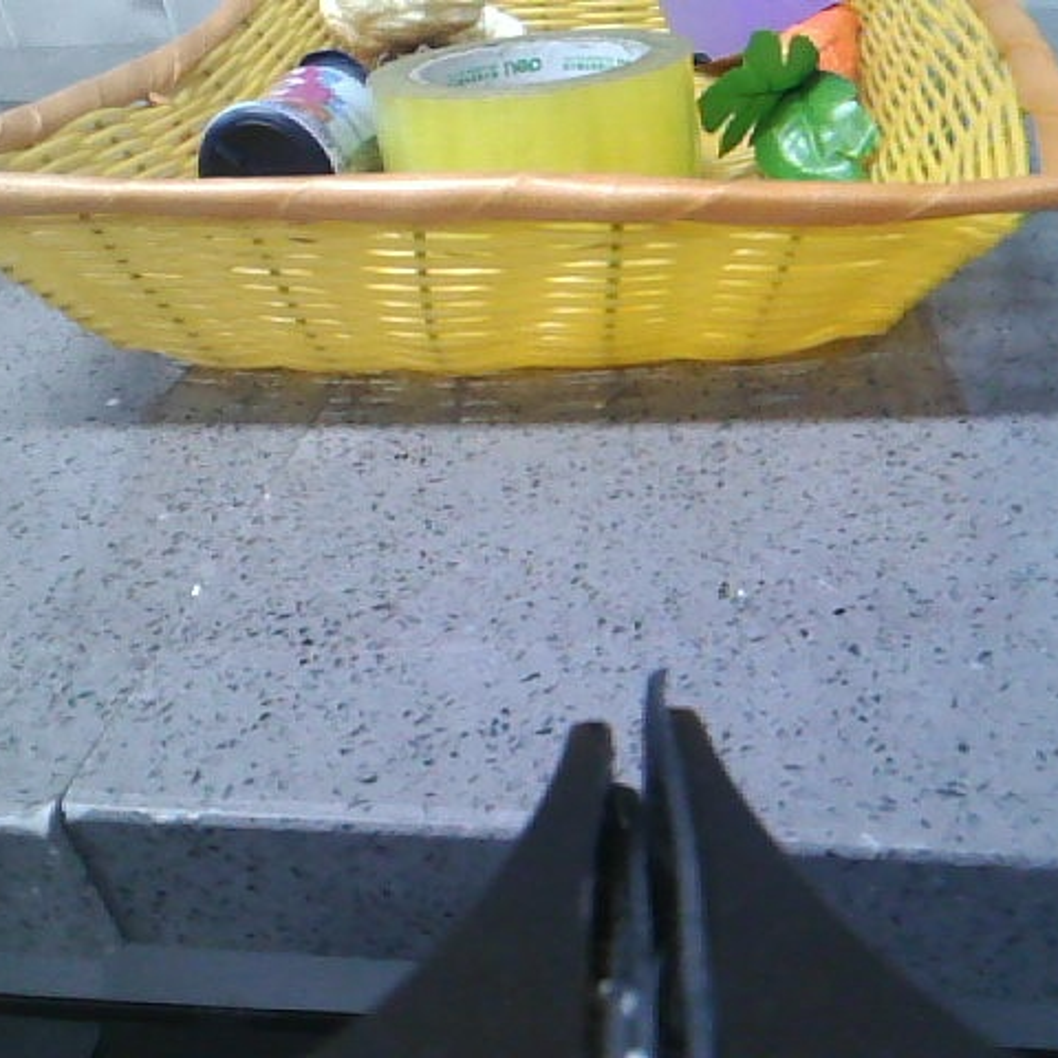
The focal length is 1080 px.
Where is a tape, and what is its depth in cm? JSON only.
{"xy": [583, 100], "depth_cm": 33.1}
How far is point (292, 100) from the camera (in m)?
0.360
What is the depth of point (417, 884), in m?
0.185
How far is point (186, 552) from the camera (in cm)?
24.6
